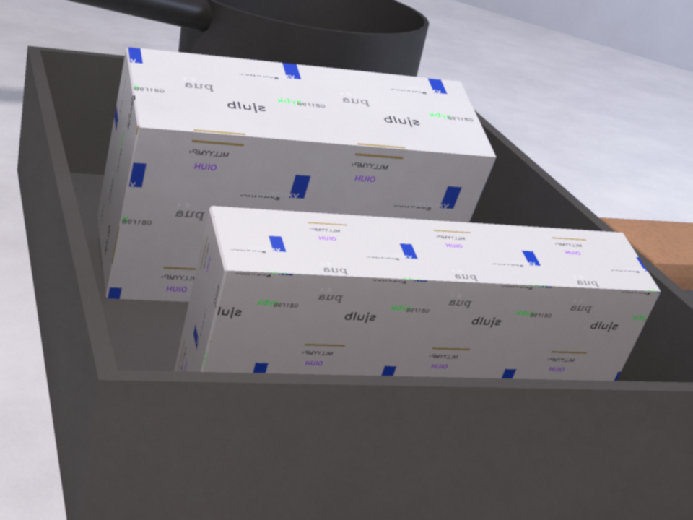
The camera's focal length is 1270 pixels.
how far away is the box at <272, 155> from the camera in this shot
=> Approximately 567 millimetres.
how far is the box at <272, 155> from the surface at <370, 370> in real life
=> Approximately 126 millimetres.
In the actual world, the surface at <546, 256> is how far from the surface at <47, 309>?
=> Approximately 213 millimetres.
